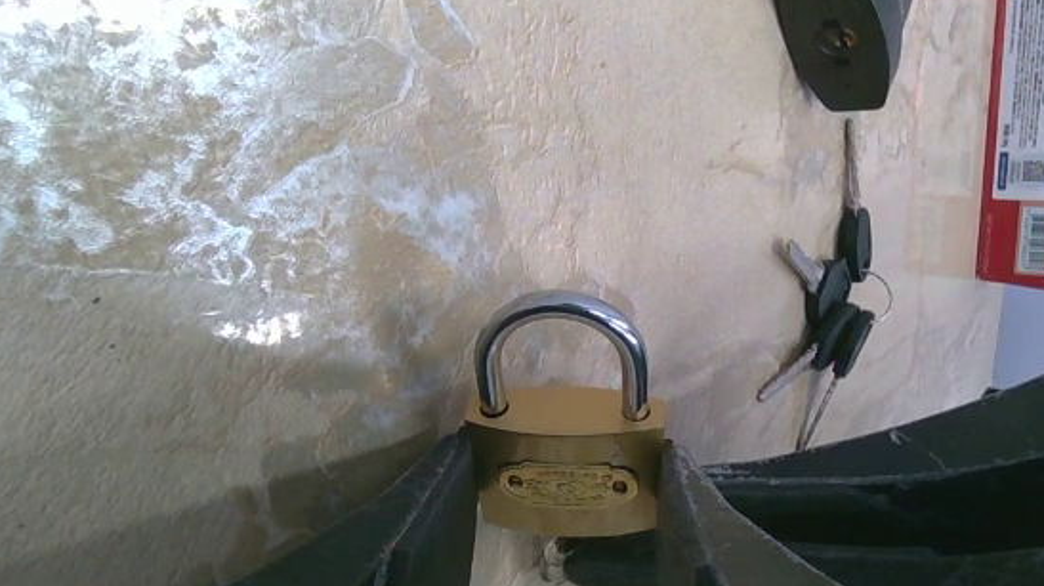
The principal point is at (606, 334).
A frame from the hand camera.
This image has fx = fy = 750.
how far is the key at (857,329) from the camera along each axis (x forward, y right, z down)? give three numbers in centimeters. [28.4, 9.6, -0.2]
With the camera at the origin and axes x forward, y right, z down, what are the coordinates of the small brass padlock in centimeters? [13.7, -0.7, 2.2]
